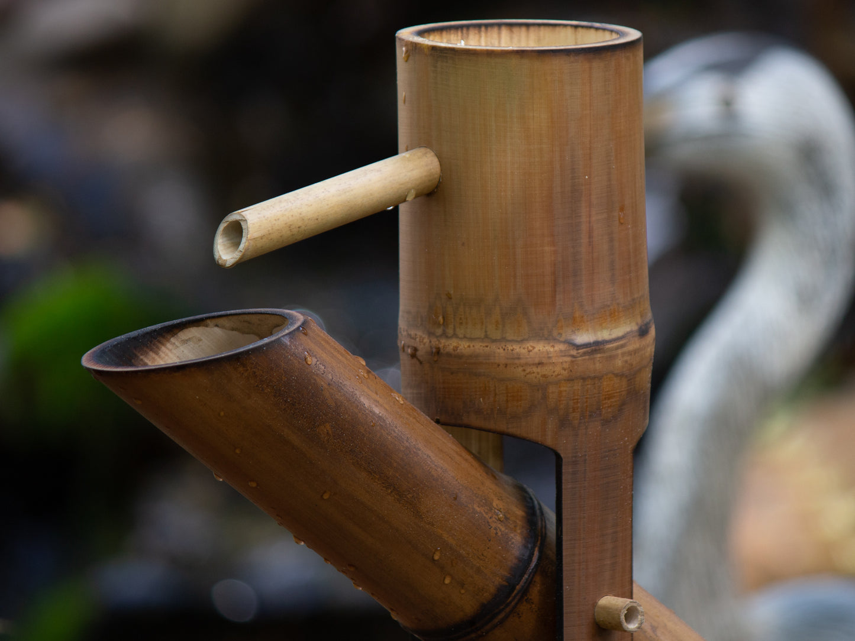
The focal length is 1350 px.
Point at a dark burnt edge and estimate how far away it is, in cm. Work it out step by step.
Location: (186, 323)
Edge pixels: (80, 361), (303, 316)
Span in pixels = √((303 - 80)² + (361 - 316)²) = 227 px
Actual span ≈ 6.9 cm
Depth = focal length × actual span / span in pixels = 1350 × 6.9 / 227 = 41.0 cm
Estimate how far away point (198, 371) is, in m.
0.39
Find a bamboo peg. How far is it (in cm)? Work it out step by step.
Location: (325, 205)
Edge pixels: (213, 248), (438, 162)
Span in pixels = √((438 - 213)² + (248 - 162)²) = 241 px
Actual span ≈ 7.4 cm
Depth = focal length × actual span / span in pixels = 1350 × 7.4 / 241 = 41.5 cm
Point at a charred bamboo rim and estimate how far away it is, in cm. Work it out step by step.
Location: (520, 35)
Edge pixels: (399, 35), (639, 35)
Span in pixels = 639 - 399 = 240 px
Actual span ≈ 8.6 cm
Depth = focal length × actual span / span in pixels = 1350 × 8.6 / 240 = 48.4 cm
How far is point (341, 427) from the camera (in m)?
0.41
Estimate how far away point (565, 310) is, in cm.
44.8
